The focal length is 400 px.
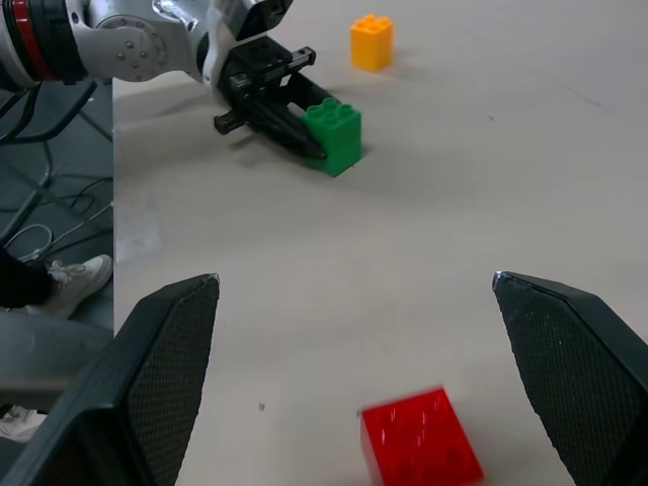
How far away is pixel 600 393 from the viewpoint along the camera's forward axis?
6.5 centimetres

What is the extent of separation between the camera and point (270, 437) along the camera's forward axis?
17.3cm

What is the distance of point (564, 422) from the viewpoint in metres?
0.074

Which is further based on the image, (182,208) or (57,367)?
(57,367)

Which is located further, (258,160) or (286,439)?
(258,160)

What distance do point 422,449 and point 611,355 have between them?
0.091 meters

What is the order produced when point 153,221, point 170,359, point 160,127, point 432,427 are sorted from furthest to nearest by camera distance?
point 160,127 → point 153,221 → point 432,427 → point 170,359

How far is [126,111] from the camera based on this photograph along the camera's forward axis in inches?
15.36

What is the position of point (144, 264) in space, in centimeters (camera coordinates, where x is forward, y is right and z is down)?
(25.4, -11.1, 1.4)

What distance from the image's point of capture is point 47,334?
0.387 m

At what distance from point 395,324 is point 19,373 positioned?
0.356 metres

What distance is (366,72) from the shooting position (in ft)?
1.321

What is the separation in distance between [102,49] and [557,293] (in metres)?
0.335

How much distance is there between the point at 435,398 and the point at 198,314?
101 mm

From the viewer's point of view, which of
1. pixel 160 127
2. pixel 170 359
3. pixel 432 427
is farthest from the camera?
pixel 160 127

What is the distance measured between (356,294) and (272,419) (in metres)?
0.078

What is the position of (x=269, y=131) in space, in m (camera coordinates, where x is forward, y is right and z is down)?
(0.300, -0.037, -0.084)

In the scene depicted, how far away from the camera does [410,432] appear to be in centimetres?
14.0

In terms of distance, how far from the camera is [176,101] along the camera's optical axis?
39.3 cm

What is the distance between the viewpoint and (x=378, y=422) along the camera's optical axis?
145 mm

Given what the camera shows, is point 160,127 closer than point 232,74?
No

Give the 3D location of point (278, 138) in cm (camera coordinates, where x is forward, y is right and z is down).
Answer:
(30.1, -3.0, -7.9)

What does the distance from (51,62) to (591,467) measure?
0.375 m
